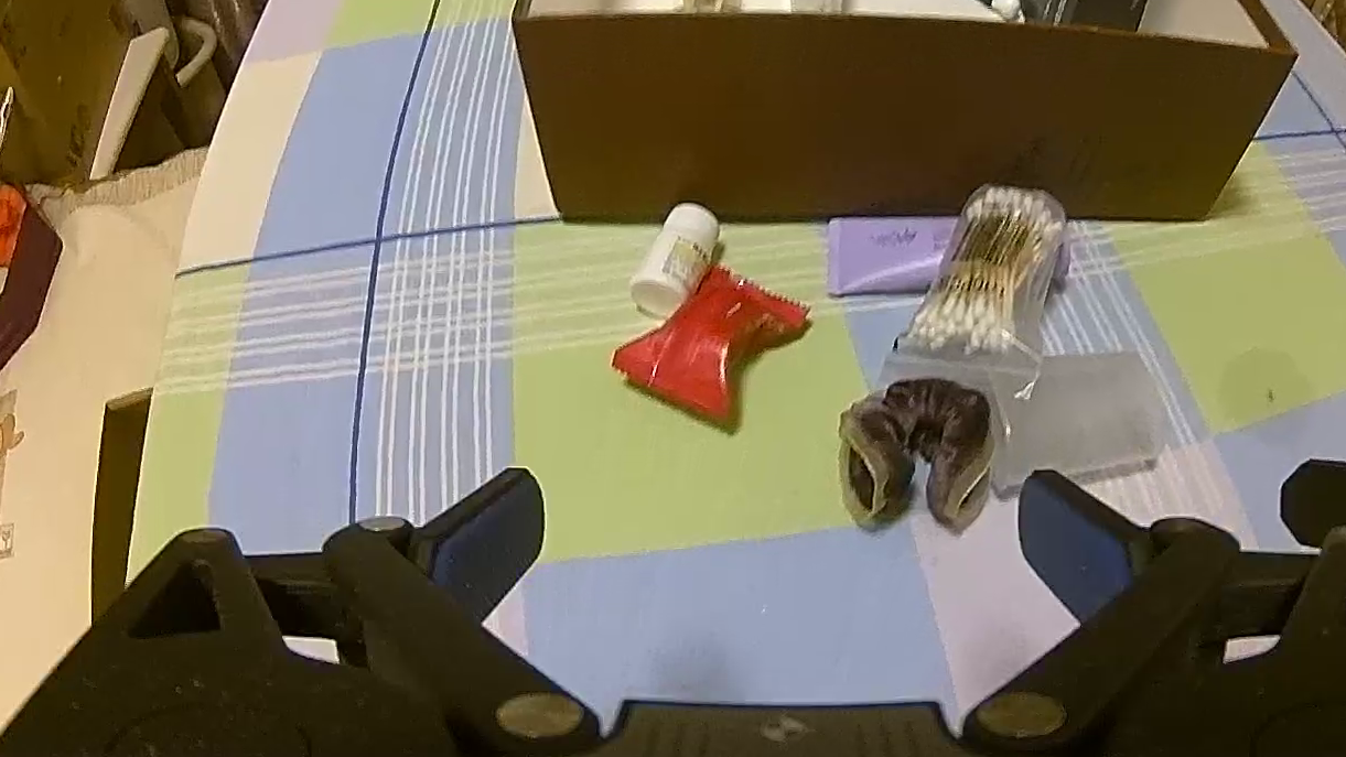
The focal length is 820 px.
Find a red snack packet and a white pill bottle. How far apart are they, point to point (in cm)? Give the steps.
Red snack packet: at (712, 338), depth ≈ 32.0 cm
White pill bottle: at (674, 256), depth ≈ 34.8 cm
Offset in the image plane ≈ 3.8 cm
Depth offset = 34.8 - 32.0 = 2.8 cm
Total distance = √(offset in the image plane² + depth offset²) = √(3.8² + 2.8²) = 4.7 cm
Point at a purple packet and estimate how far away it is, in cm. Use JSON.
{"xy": [889, 256], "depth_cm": 37.1}
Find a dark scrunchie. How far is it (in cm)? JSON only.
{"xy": [913, 446], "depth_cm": 29.3}
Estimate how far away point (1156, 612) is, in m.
0.073
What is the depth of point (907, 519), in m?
0.304
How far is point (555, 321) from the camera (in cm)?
35.5
